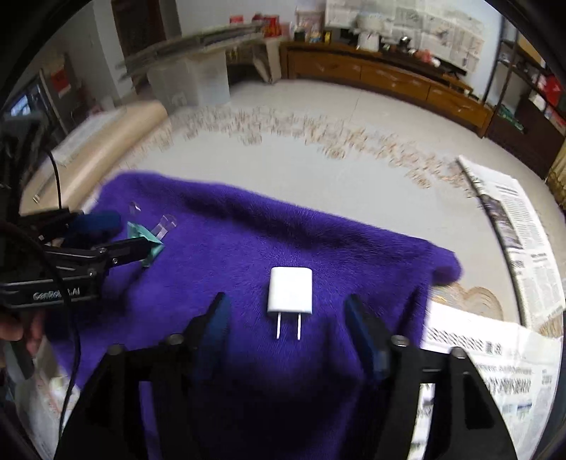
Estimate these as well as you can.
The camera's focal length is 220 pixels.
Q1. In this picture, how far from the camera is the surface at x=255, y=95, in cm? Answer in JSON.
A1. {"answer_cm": 135.7}

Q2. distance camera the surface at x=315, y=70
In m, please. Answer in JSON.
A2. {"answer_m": 1.370}

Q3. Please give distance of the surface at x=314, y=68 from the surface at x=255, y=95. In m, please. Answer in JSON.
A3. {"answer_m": 0.558}

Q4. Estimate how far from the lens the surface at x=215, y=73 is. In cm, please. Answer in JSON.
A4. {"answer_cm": 104.8}

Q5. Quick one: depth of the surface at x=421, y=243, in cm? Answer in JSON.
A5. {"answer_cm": 13.0}

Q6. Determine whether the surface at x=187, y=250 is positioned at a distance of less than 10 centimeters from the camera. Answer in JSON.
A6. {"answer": false}

